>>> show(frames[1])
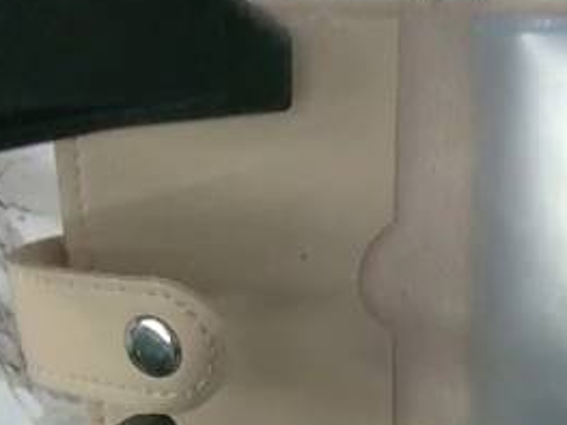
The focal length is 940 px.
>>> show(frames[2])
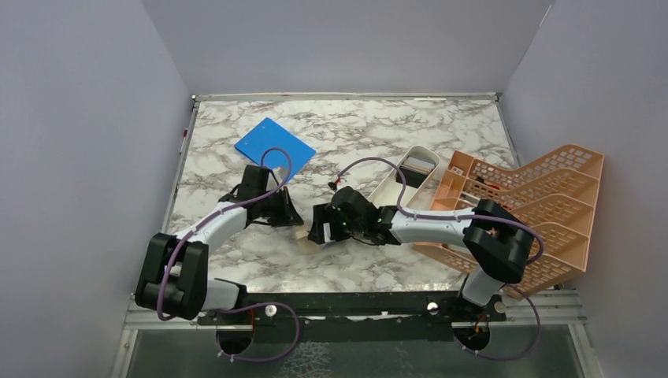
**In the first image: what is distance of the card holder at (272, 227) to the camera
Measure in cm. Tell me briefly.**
About 17.1cm from the camera.

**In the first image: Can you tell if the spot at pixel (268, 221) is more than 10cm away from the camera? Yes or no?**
Yes.

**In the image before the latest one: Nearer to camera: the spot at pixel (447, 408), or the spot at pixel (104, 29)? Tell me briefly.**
The spot at pixel (104, 29).

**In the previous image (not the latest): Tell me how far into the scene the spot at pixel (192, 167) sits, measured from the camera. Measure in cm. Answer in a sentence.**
The camera is 16.9cm from the spot at pixel (192, 167).

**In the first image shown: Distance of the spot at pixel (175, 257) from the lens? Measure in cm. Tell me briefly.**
17.1cm, roughly.

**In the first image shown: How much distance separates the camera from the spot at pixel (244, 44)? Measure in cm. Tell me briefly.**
Roughly 15.3cm.

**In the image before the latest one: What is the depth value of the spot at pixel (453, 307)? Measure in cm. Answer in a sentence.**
Its depth is about 17.4cm.

